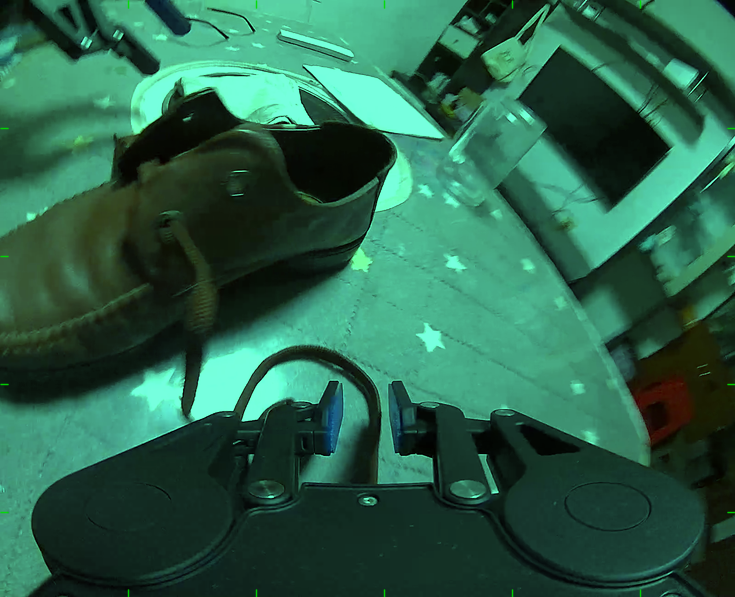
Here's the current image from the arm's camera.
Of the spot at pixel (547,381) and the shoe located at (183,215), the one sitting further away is the spot at pixel (547,381).
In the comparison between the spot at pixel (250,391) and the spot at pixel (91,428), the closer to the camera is the spot at pixel (91,428).
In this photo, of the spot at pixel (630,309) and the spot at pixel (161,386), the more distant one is the spot at pixel (630,309).
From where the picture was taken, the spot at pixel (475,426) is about 0.09 m away.
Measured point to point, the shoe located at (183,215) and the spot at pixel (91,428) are 0.10 m apart.
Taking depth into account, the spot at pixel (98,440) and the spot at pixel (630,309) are 2.32 m apart.
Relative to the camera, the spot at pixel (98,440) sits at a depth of 0.11 m.
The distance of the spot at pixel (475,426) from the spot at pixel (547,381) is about 0.24 m.
